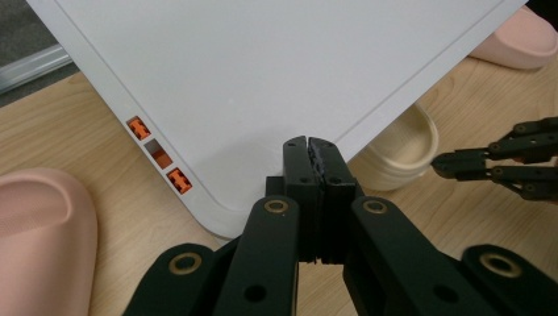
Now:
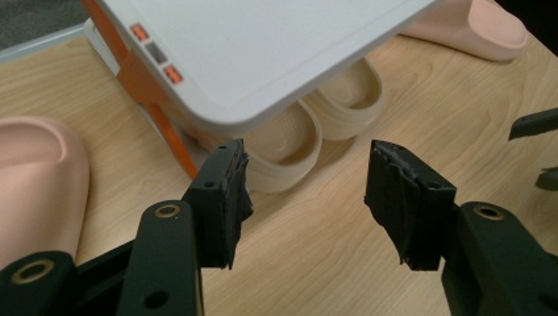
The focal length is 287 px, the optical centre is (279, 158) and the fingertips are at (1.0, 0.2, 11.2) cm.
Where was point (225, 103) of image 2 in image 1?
[238, 207]
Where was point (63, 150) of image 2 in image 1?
[69, 207]
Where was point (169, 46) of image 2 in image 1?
[173, 143]
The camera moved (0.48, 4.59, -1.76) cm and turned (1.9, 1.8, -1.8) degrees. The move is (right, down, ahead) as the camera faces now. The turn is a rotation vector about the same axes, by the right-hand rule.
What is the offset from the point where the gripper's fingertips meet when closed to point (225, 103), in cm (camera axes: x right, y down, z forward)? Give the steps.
Match in image 1: (238, 207)
Lens distortion: small
Without the rotation = (238, 207) rotated by (-1.9, -1.8, 1.8) degrees = (227, 216)
Disparity in y = 216 − 103 = 113 px
Pixels from centre = 216 − 158 = 58 px
Depth = (focal length × move down − pixels from centre × move ahead) ÷ disparity = (287 × 4.59 − 58 × (-1.76)) ÷ 113 = (1317.33 − (-102.08)) ÷ 113 = 1419.41 ÷ 113 = 12.6 cm
Right of the camera = (x − centre x) × depth ÷ focal length = (225 − 279) × 12.6 ÷ 287 = -2.4 cm
Down from the camera = (y − centre y) × depth ÷ focal length = (103 − 158) × 12.6 ÷ 287 = -2.4 cm
Offset = (right, down, depth) − fingertips = (-2.4, -2.4, 12.6) − (1.0, 0.2, 11.2) = (-3.4, -2.6, 1.4) cm
Would closing now pinch that exact spot? no
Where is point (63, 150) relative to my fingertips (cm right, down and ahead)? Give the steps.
Match in image 1: (69, 207)
Lens distortion: small
Without the rotation = (69, 207) rotated by (-1.9, -1.8, 1.8) degrees = (52, 211)
Disparity in y = 211 − 150 = 61 px
Pixels from centre = 211 − 158 = 53 px
Depth = (focal length × move down − pixels from centre × move ahead) ÷ disparity = (287 × 4.59 − 53 × (-1.76)) ÷ 61 = (1317.33 − (-93.28)) ÷ 61 = 1410.61 ÷ 61 = 23.1 cm
Right of the camera ≈ -17.6 cm
Down from the camera ≈ -0.6 cm
Offset = (right, down, depth) − fingertips = (-17.6, -0.6, 23.1) − (1.0, 0.2, 11.2) = (-18.6, -0.8, 11.9) cm
Would closing now pinch that exact spot? no
